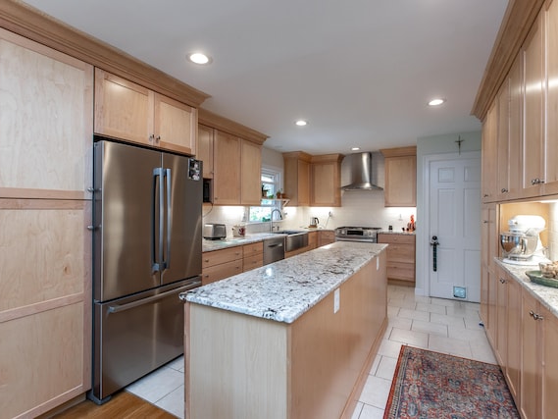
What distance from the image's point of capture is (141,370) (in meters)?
2.27

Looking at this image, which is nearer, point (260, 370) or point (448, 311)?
point (260, 370)

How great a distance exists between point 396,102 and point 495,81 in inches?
34.7

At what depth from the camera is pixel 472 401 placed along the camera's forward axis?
1.99 meters

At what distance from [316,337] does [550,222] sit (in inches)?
88.6

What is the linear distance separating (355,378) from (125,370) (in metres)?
1.66

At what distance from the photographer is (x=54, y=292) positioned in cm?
185

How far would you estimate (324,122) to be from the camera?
3.68 meters

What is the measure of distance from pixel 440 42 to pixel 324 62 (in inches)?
30.5

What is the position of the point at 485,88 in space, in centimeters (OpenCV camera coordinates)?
(177, -103, 247)

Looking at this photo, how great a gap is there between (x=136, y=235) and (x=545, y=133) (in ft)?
8.30

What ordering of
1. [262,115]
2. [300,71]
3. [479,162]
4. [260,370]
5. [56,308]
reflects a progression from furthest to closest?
[479,162], [262,115], [300,71], [56,308], [260,370]

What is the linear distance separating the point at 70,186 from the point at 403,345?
3097 mm

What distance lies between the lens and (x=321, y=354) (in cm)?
138

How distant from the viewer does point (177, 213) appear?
98.6 inches

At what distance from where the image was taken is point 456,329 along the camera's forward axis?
3201mm

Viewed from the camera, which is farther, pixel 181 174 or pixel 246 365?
pixel 181 174

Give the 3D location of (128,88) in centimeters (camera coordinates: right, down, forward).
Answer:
(-115, -93, 224)

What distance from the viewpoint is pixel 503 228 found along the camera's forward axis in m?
2.46

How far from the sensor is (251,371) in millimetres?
1188

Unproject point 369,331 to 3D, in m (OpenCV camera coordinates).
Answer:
(0.75, 1.02, 2.42)

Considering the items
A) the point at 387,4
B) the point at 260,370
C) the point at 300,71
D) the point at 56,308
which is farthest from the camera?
the point at 300,71

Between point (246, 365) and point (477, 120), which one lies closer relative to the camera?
point (246, 365)
